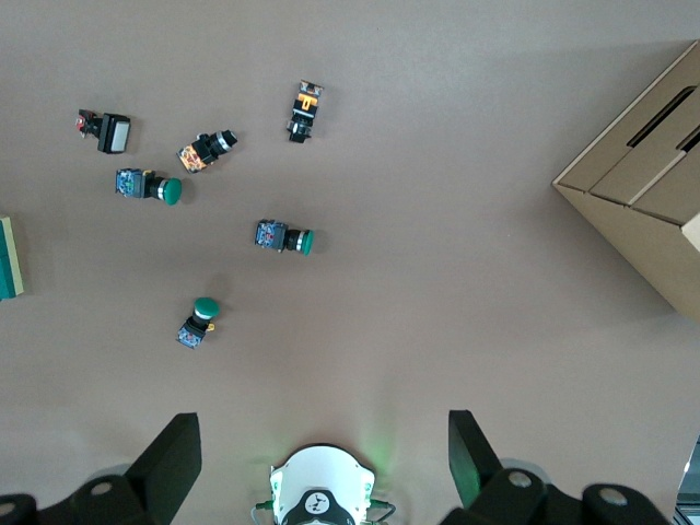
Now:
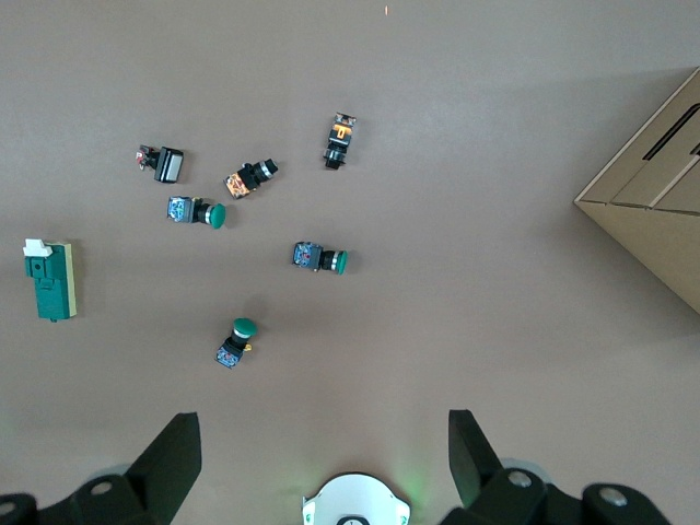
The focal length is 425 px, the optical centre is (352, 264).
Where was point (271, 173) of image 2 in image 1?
[230, 145]
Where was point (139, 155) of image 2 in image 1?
[79, 121]
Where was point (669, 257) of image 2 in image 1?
[643, 250]
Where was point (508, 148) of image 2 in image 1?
[487, 123]
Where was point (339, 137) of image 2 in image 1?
[304, 108]
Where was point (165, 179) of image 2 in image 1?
[111, 150]
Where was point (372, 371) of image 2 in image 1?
[339, 350]
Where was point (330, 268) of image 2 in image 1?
[295, 249]
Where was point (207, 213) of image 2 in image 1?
[160, 189]
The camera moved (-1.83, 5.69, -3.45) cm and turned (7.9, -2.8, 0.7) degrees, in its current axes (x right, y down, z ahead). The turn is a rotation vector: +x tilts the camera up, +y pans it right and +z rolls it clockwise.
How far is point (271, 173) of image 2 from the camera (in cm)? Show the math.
Same point in image 1: (230, 145)
Lens distortion: small
With the camera's turn undone = (230, 145) rotated by (-7.9, 2.8, -0.7) degrees = (254, 209)
Shift in y = 209 - 173 = 36 px
Pixels from centre = 209 - 264 = -55 px
Depth = (focal length · move down - pixels from centre · move ahead) / shift = (425 · 5.69 - (-55) · (-3.45)) / 36 = (2418.25 - 189.75) / 36 = 2228.5 / 36 = 61.9 cm
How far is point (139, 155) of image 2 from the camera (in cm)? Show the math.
Same point in image 1: (79, 121)
Lens distortion: small
With the camera's turn undone = (79, 121) rotated by (-7.9, 2.8, -0.7) degrees = (115, 190)
Shift in y = 190 - 155 = 35 px
Pixels from centre = 190 - 264 = -74 px
Depth = (focal length · move down - pixels from centre · move ahead) / shift = (425 · 5.69 - (-74) · (-3.45)) / 35 = (2418.25 - 255.3) / 35 = 2162.95 / 35 = 61.8 cm
